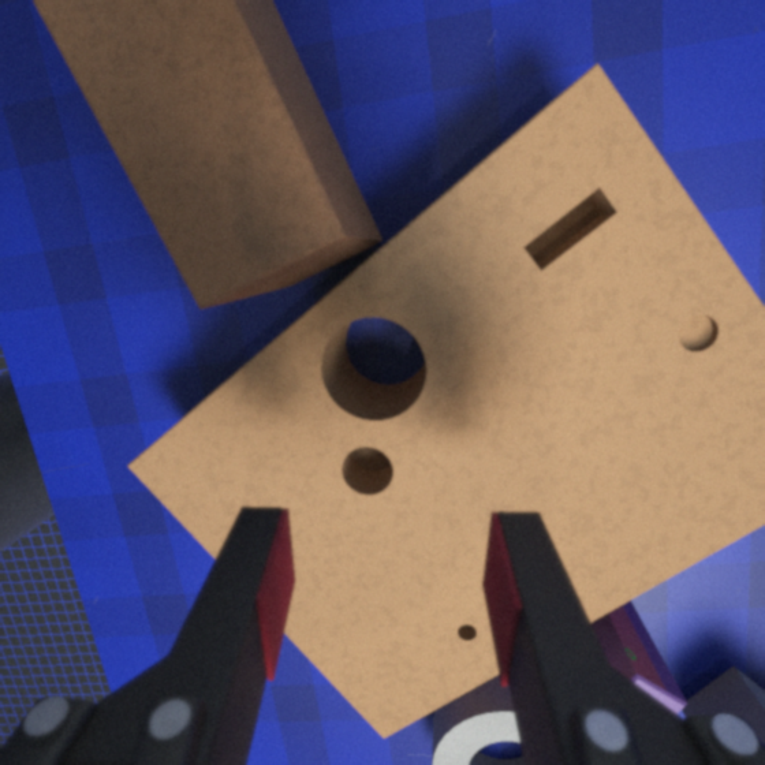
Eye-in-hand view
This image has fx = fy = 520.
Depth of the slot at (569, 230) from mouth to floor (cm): 1.5
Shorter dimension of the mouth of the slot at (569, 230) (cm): 0.8
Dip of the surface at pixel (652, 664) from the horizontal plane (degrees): 90
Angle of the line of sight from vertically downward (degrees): 16
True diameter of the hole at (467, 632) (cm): 0.6
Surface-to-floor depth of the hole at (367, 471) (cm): 1.7
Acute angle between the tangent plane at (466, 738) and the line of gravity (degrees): 90
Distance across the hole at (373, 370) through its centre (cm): 3.0
